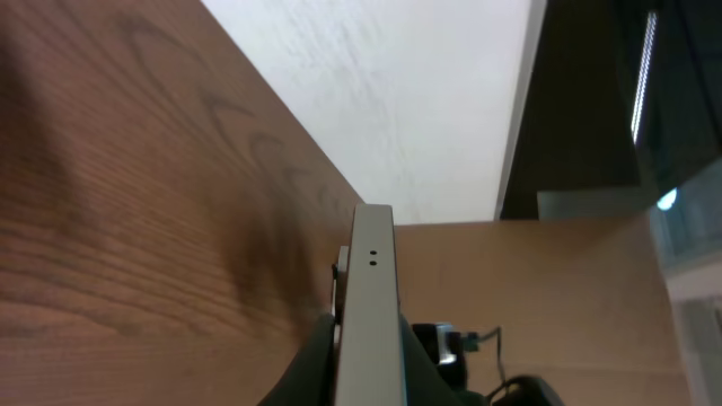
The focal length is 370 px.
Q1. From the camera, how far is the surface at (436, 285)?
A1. Its depth is about 112.9 cm.

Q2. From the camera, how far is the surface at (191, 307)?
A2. Its depth is about 37.5 cm.

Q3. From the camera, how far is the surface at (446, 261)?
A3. Its depth is about 114.6 cm.

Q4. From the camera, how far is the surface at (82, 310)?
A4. Its depth is about 26.8 cm.

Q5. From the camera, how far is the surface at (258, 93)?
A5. Its depth is about 51.7 cm.

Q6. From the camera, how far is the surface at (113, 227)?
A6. Its depth is about 29.4 cm.

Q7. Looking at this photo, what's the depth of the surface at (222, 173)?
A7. Roughly 43.4 cm from the viewpoint.

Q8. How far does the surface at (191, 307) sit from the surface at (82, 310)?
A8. Around 11.4 cm, point to point.

